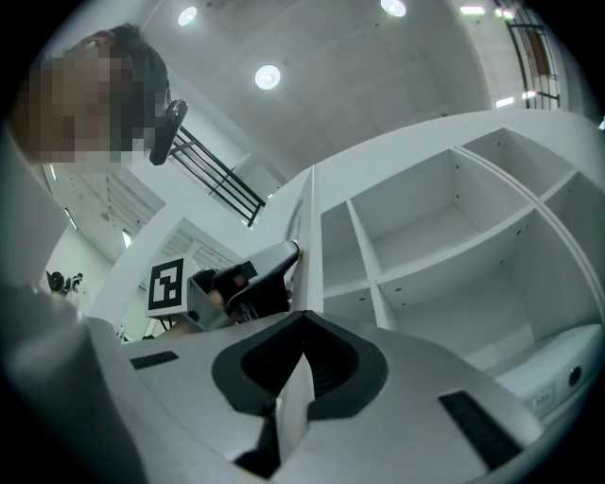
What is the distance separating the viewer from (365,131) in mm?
3319

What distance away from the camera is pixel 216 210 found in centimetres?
147.5

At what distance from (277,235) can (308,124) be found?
3796 mm

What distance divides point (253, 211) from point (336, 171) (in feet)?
4.909

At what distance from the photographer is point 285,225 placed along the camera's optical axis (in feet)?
4.310

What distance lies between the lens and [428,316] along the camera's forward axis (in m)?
0.300

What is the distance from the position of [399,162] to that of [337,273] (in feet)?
2.843

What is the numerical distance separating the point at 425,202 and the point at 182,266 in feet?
2.253

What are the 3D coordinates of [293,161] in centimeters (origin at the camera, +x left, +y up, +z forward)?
(29.8, 250.5, 411.4)

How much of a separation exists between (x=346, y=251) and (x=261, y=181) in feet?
12.025

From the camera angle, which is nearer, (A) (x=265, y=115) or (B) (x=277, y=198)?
(B) (x=277, y=198)

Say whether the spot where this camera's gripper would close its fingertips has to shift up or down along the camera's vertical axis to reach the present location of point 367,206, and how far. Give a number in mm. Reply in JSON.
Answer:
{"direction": "up", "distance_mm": 178}

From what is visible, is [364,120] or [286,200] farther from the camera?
[364,120]

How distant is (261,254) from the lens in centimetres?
15.4

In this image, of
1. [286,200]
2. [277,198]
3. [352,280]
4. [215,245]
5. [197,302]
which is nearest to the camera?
[197,302]

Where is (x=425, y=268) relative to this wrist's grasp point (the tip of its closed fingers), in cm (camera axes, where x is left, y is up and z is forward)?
(-22.6, 0.4, 10.1)

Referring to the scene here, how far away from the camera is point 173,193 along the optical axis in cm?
110.1

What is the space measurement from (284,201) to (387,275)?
1666 mm

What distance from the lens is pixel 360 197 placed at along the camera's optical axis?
17.98 inches

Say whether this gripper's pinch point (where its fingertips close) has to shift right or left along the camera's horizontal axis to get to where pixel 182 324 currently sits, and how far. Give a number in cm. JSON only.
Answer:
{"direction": "left", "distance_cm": 12.8}

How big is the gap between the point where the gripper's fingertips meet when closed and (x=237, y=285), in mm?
72

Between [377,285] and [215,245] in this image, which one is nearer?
[377,285]

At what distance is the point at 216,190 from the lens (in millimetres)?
1769

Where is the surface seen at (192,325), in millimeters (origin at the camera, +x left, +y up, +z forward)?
(117, -89, 116)

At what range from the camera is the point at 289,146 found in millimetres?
3781

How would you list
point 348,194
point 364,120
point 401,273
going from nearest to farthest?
1. point 401,273
2. point 348,194
3. point 364,120

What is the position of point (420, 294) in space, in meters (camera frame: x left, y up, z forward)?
(-0.290, -0.132, 0.284)
